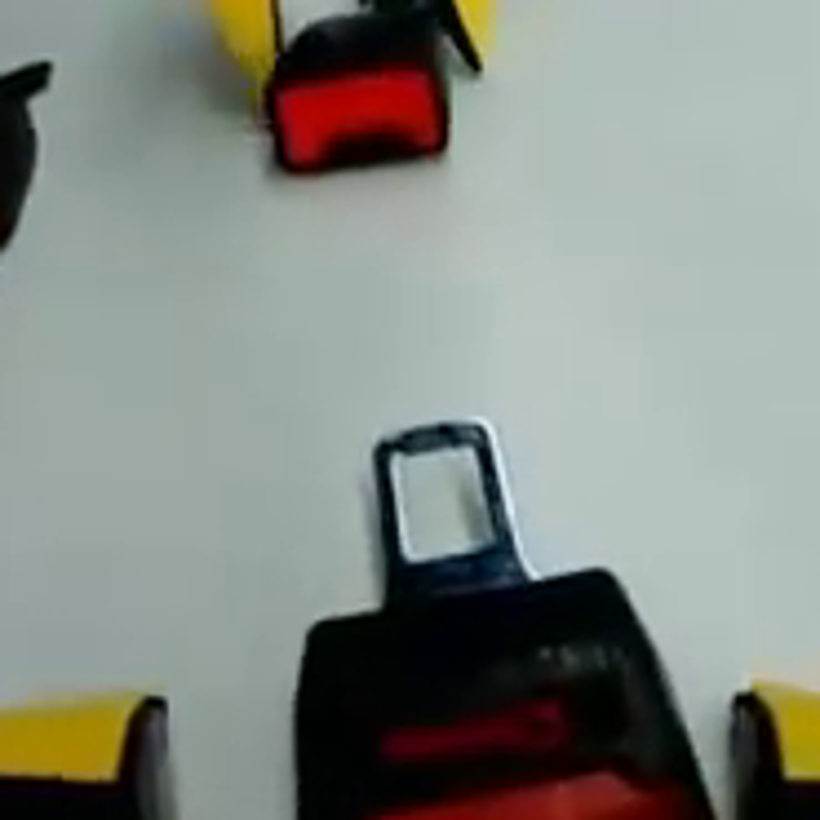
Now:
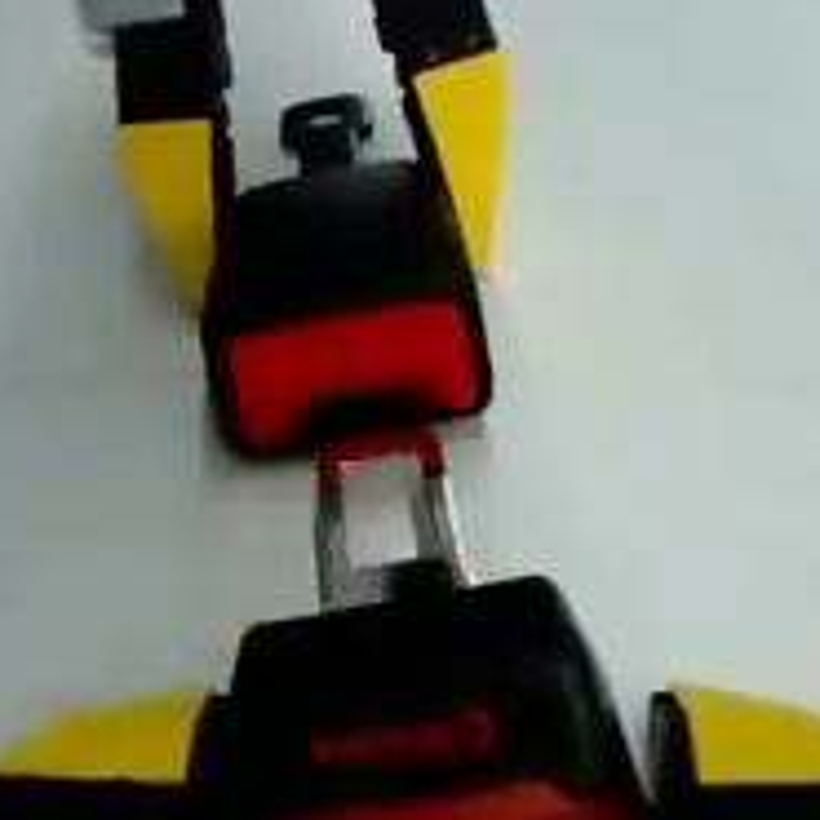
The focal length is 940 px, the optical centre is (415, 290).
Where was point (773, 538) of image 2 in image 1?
[681, 185]
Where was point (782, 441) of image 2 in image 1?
[682, 141]
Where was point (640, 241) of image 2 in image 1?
[574, 55]
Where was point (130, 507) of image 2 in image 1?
[246, 223]
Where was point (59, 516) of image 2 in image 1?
[193, 237]
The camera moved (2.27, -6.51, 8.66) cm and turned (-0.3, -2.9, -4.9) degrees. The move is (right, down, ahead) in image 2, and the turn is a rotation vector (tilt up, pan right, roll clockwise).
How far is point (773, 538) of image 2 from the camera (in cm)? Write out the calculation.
In image 1: (681, 185)
Lens distortion: too large to triangulate
Depth by eye ≈ 15.0 cm
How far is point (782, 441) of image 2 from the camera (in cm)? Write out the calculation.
In image 1: (682, 141)
Lens distortion: too large to triangulate
Depth by eye ≈ 16.7 cm
